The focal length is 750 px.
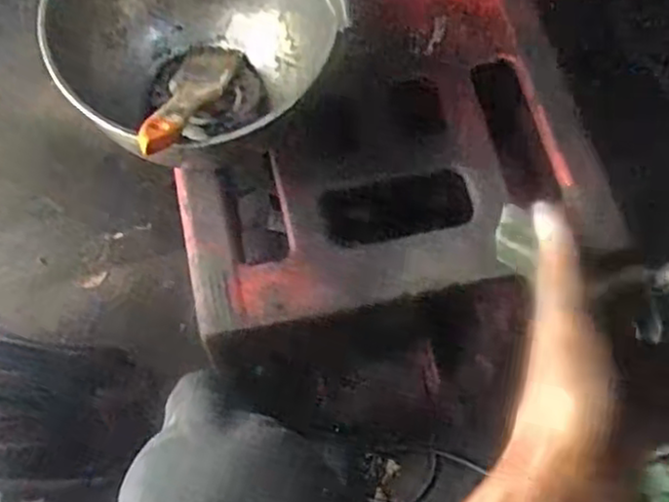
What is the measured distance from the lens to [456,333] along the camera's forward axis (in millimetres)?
495

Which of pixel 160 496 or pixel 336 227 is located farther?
pixel 336 227

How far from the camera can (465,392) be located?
49.1cm

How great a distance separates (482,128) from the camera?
1.840 ft

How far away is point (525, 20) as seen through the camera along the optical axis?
0.587 metres

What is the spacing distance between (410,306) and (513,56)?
22.3cm

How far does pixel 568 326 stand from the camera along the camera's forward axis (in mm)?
312

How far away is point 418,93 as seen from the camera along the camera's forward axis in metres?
0.565

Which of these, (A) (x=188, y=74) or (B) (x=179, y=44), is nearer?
(A) (x=188, y=74)

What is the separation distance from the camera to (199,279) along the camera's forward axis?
497 millimetres

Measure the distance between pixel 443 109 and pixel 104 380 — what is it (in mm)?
454

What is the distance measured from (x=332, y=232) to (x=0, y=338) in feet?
1.119

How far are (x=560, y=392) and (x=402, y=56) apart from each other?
1.105 feet

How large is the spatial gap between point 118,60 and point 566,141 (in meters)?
0.335

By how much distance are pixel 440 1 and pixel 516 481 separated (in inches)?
16.05

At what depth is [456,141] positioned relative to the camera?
556 mm

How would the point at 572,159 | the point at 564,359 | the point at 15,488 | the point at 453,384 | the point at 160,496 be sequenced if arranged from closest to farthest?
the point at 564,359
the point at 160,496
the point at 453,384
the point at 572,159
the point at 15,488

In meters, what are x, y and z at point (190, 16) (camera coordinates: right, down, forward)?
(-0.106, -0.173, 0.553)

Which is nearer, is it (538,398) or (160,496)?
(538,398)

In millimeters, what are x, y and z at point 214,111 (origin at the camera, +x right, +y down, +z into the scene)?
(-88, -101, 545)

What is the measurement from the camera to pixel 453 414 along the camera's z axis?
488 mm

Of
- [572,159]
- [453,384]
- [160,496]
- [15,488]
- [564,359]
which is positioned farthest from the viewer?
[15,488]

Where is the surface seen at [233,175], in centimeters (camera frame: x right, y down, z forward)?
(-7.0, -5.2, 51.7)
